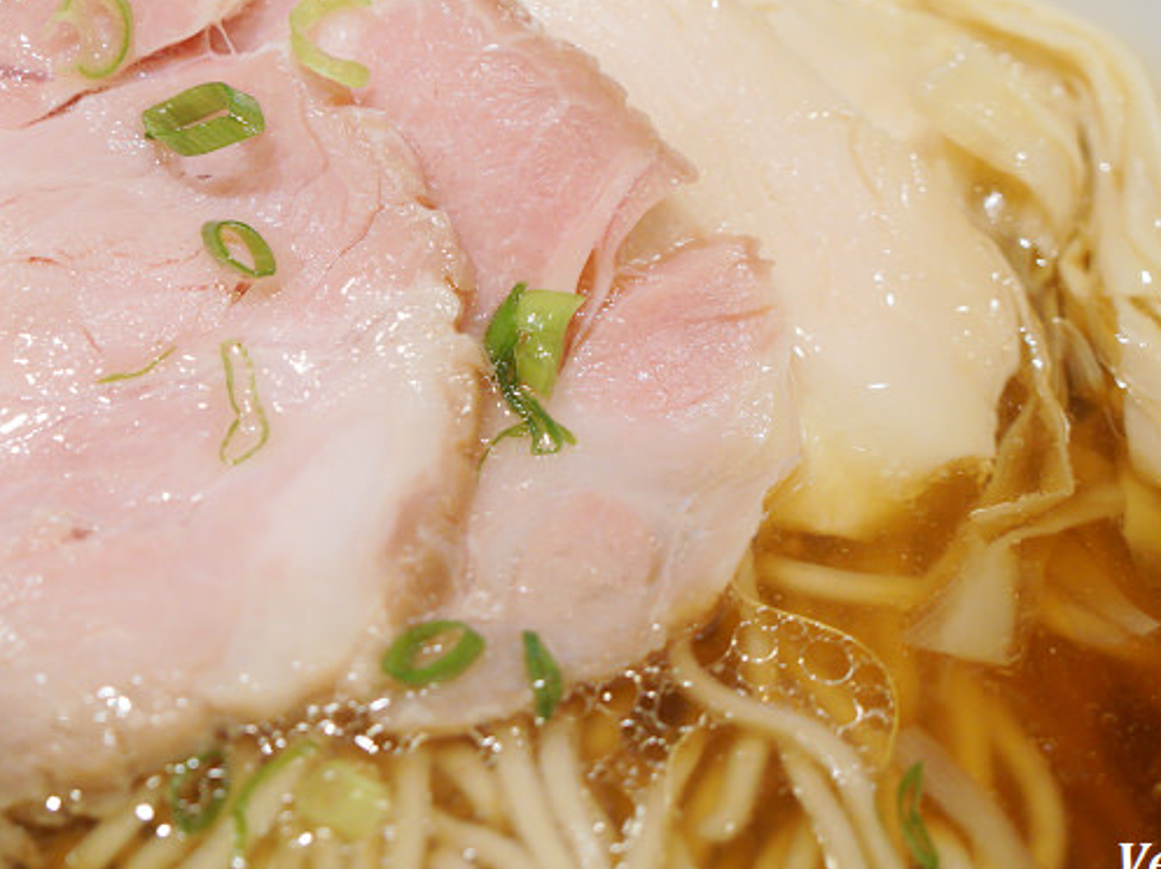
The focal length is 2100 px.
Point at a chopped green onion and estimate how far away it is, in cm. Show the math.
Location: (531, 358)
Endpoints: (524, 283), (536, 454)
Span in the image = √((536 − 524)² + (454 − 283)²) = 171 px
Physical span ≈ 1.2 cm
Distance from the camera = focal length × physical span / span in the image = 2100 × 1.2 / 171 = 14.7 cm
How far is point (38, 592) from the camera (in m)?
0.137
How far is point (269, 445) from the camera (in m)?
0.141
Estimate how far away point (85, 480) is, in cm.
14.1
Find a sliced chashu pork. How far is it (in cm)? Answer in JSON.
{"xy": [89, 330], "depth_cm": 14.7}
